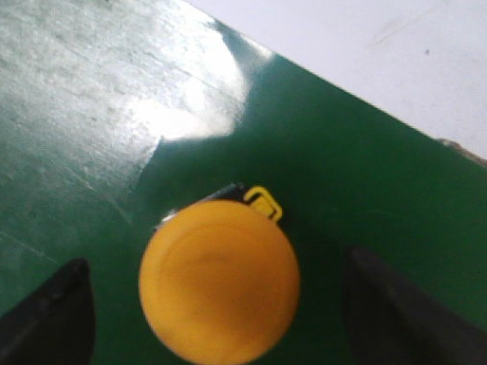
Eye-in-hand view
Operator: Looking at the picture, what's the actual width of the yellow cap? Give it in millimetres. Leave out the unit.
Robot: 41
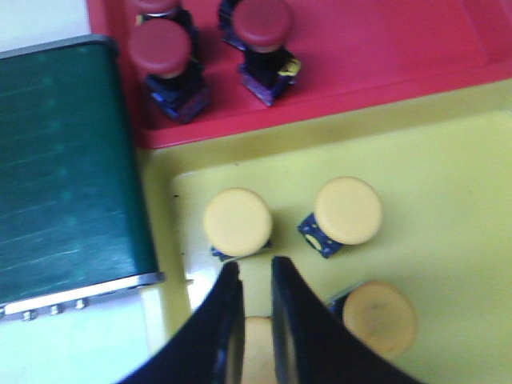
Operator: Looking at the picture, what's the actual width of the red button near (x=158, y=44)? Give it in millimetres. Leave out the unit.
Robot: 37
